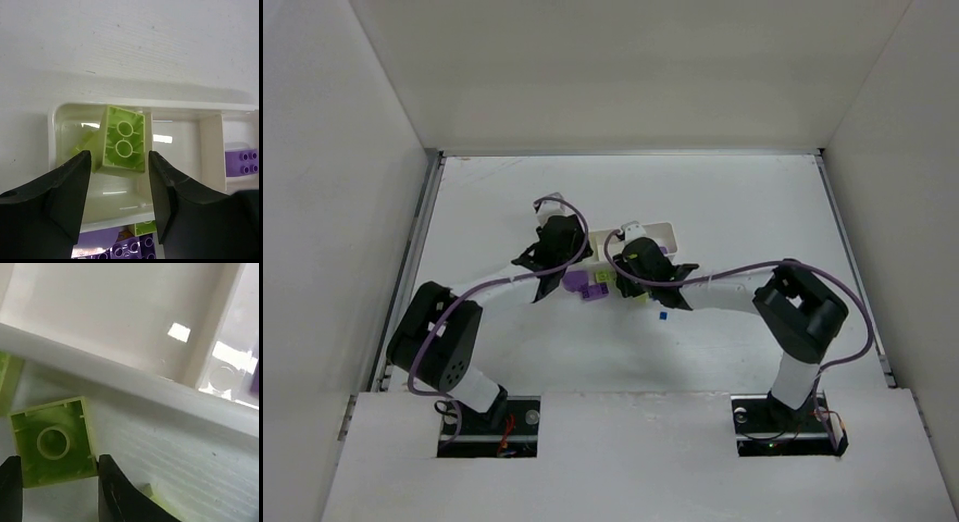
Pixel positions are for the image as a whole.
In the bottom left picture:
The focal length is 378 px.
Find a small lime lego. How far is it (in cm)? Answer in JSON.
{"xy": [51, 439], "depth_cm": 14.9}
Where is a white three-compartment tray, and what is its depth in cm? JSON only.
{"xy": [102, 365], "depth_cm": 10.4}
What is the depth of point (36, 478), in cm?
14.9
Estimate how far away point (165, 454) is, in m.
0.165
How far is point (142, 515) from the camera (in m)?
0.086
